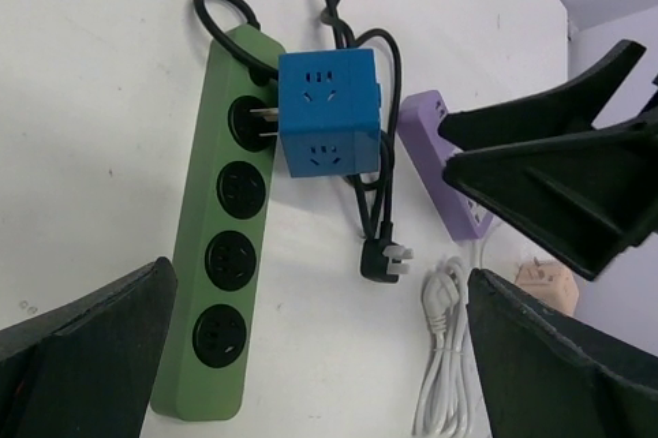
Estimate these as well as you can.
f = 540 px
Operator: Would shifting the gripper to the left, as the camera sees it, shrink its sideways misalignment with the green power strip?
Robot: yes
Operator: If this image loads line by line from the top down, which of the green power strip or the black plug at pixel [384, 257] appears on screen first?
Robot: the black plug
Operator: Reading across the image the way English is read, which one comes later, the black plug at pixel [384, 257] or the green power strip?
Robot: the black plug
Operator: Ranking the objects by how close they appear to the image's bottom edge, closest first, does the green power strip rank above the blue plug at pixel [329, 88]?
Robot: yes
